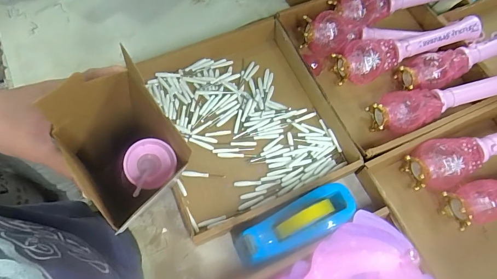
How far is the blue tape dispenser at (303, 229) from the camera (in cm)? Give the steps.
Endpoints: (239, 258), (351, 194)
Physical span ≈ 21.6 cm
Span in pixels = √((351 − 239)² + (258 − 194)²) = 129 px
Focal length ≈ 330 px
Depth = focal length × physical span / span in pixels = 330 × 21.6 / 129 = 55.3 cm
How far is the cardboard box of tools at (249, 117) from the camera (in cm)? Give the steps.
Endpoints: (202, 41), (280, 205)
Physical span ≈ 37.2 cm
Span in pixels = √((280 − 202)² + (205 − 41)²) = 182 px
Depth = focal length × physical span / span in pixels = 330 × 37.2 / 182 = 67.5 cm
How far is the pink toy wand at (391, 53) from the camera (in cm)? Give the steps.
Endpoints: (334, 71), (475, 15)
Physical span ≈ 34.5 cm
Span in pixels = √((475 − 334)² + (71 − 15)²) = 152 px
Depth = focal length × physical span / span in pixels = 330 × 34.5 / 152 = 74.9 cm
